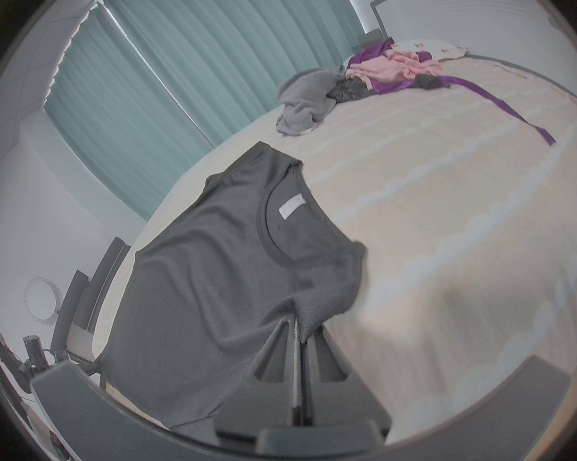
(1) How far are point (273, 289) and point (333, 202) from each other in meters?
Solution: 0.102 m
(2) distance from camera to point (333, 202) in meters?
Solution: 0.165 m
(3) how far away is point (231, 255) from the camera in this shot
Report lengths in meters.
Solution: 0.193 m
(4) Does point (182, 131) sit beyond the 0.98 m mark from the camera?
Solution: yep
